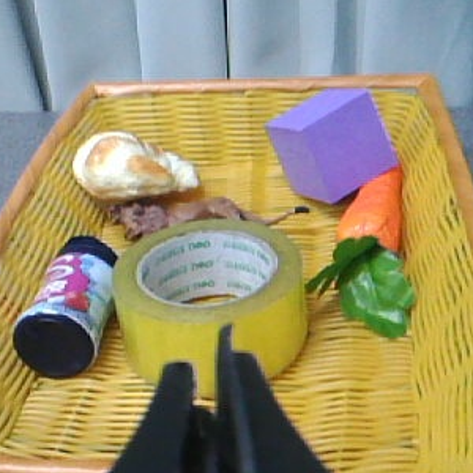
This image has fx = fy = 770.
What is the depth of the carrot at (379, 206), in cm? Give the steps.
Real size ≈ 3.3 cm
Edges: (350, 204), (400, 209)
Apparent size = √((400 - 350)² + (209 - 204)²) = 50 px
Distance = focal length × real size / apparent size = 770 × 3.3 / 50 = 50.8 cm
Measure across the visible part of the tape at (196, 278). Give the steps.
Real size ≈ 10.2 cm
Edges: (118, 318), (303, 298)
Apparent size = √((303 - 118)² + (318 - 298)²) = 186 px
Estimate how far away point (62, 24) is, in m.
0.761
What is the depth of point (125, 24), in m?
0.767
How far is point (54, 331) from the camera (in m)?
0.428
